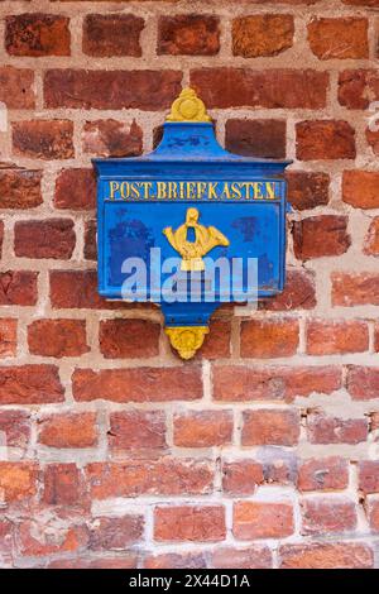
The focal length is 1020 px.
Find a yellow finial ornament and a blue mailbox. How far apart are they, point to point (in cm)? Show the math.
Yellow finial ornament: at (188, 108), depth: about 176.8 cm
Blue mailbox: at (190, 225), depth: about 173.2 cm
Difference in the image plane: about 20.7 cm
Depth difference = 176.8 - 173.2 = 3.6 cm
Total distance = sqrt(difference in the image plane^2 + depth difference^2) = sqrt(20.7^2 + 3.6^2) = 21.0 cm
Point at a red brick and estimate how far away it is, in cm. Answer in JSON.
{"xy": [111, 89], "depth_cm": 180.7}
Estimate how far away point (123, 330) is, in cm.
185.0
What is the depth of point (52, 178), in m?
1.816
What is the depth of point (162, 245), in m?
1.737
